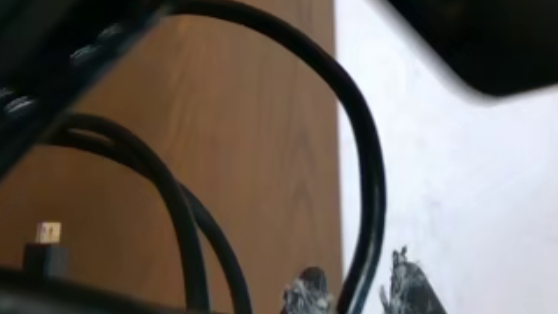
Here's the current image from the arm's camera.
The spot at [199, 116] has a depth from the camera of 65.6cm.
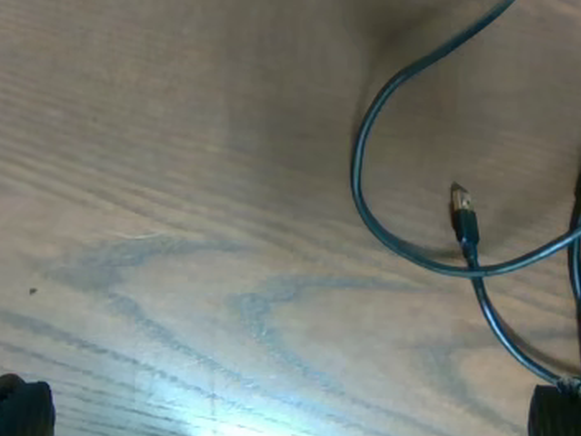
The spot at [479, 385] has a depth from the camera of 31.1cm.
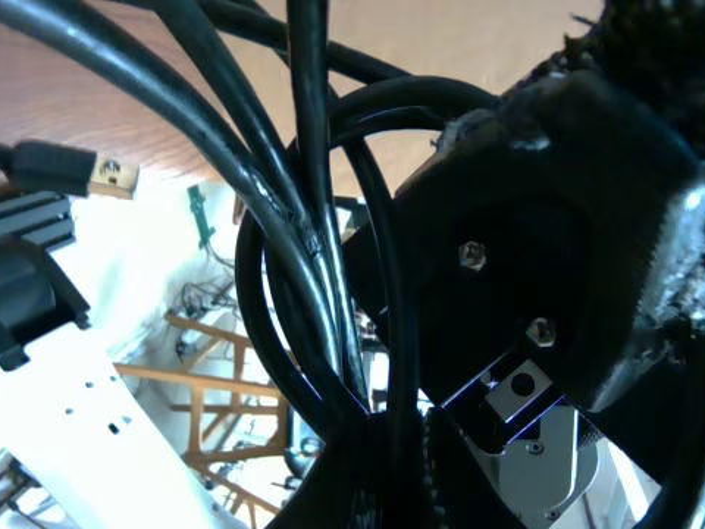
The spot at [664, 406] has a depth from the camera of 10.2cm.
